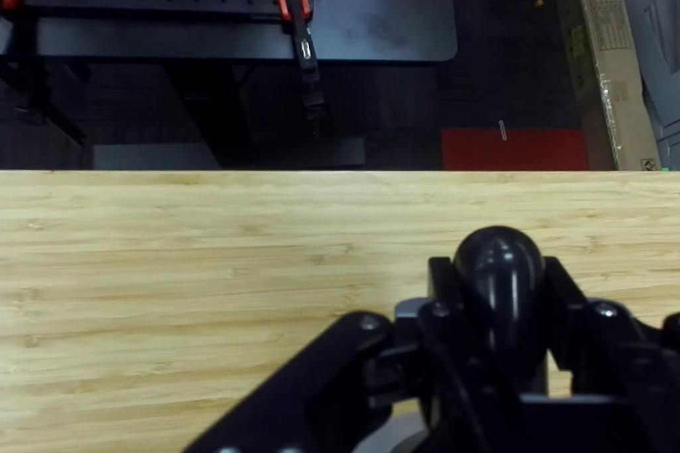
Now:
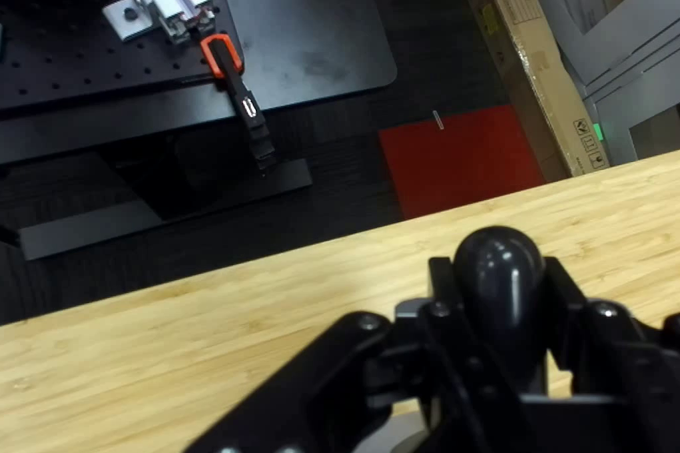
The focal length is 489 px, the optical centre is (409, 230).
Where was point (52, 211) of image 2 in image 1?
[126, 137]
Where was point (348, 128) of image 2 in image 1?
[412, 119]
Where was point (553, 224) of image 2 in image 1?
[568, 211]
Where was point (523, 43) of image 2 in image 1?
[606, 71]
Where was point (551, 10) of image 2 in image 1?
[643, 44]
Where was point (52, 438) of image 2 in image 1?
[46, 281]
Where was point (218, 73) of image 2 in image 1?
[286, 15]
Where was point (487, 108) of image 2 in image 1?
[555, 129]
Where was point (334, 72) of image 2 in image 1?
[395, 39]
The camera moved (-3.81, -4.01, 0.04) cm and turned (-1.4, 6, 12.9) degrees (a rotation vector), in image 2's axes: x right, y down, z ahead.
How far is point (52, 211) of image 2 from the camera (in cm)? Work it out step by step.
In image 1: (126, 137)
Lens distortion: small
Without the rotation = (126, 137) rotated by (1.4, -6, -12.9) degrees = (36, 194)
Disparity in y = 194 − 211 = -17 px
Pixels from centre = 194 − 230 = -36 px
Depth = (focal length × move down − pixels from centre × move ahead) / disparity = (489 × (-4.01) − (-36) × 0.04) / (-17) = (-1960.89 − (-1.44)) / (-17) = -1959.45 / (-17) = 115.3 cm
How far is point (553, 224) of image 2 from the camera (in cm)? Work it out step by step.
In image 1: (568, 211)
Lens distortion: small
Without the rotation = (568, 211) rotated by (1.4, -6, -12.9) degrees = (504, 171)
Disparity in y = 171 − 224 = -53 px
Pixels from centre = 171 − 230 = -59 px
Depth = (focal length × move down − pixels from centre × move ahead) / disparity = (489 × (-4.01) − (-59) × 0.04) / (-53) = (-1960.89 − (-2.36)) / (-53) = -1958.53 / (-53) = 37.0 cm
